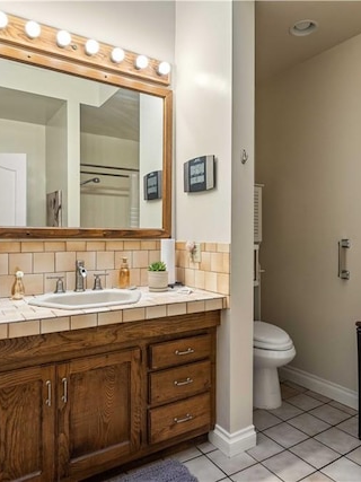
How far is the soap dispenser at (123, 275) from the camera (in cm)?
214.8
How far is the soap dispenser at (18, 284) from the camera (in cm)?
181.2
